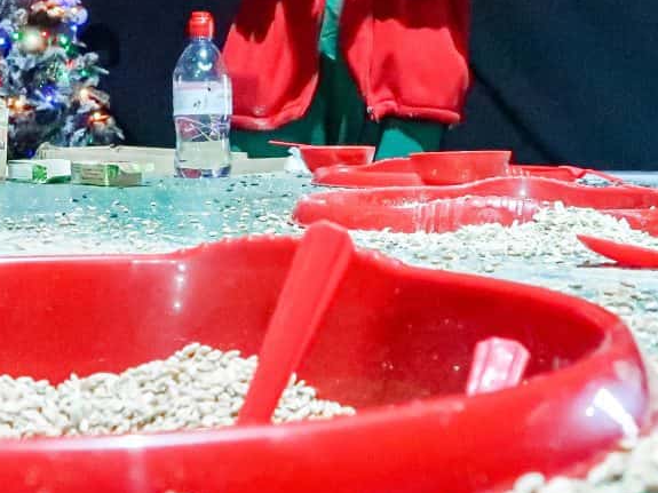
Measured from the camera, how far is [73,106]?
150 inches

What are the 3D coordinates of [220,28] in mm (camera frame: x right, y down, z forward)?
(-403, -812, 4027)

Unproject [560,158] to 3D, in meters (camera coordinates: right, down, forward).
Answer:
(0.73, -0.29, 3.60)

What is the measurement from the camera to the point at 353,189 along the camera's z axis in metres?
1.18

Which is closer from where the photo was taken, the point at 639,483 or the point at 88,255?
the point at 639,483

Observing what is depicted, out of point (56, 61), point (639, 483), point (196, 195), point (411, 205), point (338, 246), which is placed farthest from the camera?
point (56, 61)

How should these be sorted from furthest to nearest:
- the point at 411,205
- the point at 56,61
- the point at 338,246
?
1. the point at 56,61
2. the point at 411,205
3. the point at 338,246

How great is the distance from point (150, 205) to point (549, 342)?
2.73 ft

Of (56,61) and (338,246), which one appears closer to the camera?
(338,246)

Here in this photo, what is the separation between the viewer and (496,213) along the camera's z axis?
1.02 metres

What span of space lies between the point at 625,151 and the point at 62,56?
6.20 feet

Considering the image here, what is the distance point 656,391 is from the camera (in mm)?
402

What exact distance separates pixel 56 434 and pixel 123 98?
386 cm

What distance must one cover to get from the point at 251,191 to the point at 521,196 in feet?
1.33

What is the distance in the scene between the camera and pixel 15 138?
3.63 metres

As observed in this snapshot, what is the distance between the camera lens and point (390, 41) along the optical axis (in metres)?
2.46

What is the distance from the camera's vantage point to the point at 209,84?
1674mm

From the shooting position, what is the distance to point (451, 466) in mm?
303

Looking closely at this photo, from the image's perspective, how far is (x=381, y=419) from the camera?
30 centimetres

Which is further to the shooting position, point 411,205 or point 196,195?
point 196,195

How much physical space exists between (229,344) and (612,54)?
3.17m

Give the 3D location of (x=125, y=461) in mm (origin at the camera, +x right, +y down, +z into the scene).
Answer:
(-51, 53, 275)

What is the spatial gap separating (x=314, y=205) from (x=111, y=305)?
415 mm
